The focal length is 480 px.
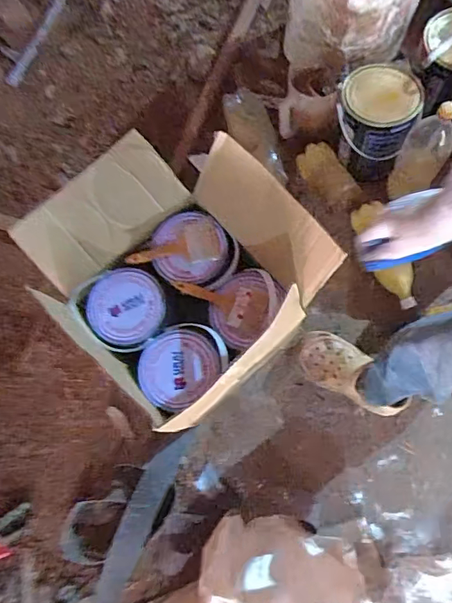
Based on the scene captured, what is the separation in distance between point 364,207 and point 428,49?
0.373 meters

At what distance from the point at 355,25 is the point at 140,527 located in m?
1.165

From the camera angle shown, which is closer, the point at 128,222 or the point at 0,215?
the point at 128,222

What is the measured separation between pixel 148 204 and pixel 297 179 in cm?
40.3

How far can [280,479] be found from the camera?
107.2 centimetres

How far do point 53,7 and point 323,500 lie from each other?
1489 mm

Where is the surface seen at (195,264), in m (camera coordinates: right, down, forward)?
(-0.063, -0.076, 0.985)

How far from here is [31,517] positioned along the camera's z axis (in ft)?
3.604

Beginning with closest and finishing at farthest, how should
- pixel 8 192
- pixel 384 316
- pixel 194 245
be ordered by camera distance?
pixel 194 245 → pixel 384 316 → pixel 8 192

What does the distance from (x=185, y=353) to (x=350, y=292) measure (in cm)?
44.2

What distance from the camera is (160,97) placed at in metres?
1.308

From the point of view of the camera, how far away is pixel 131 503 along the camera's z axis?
102.5cm

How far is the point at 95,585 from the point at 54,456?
29.2 cm

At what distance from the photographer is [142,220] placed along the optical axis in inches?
39.73

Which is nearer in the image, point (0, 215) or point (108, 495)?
point (108, 495)

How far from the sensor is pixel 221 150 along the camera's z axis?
0.897 meters

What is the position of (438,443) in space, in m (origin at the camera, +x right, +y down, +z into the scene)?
(0.477, 0.317, 1.074)

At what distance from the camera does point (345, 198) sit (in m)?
1.160

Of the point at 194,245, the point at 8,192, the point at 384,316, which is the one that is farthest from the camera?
the point at 8,192

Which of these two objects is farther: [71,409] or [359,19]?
[71,409]

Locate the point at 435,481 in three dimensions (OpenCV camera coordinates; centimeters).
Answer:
(46.6, 40.0, 106.5)

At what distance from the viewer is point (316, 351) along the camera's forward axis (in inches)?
41.70

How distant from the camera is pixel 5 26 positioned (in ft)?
4.637
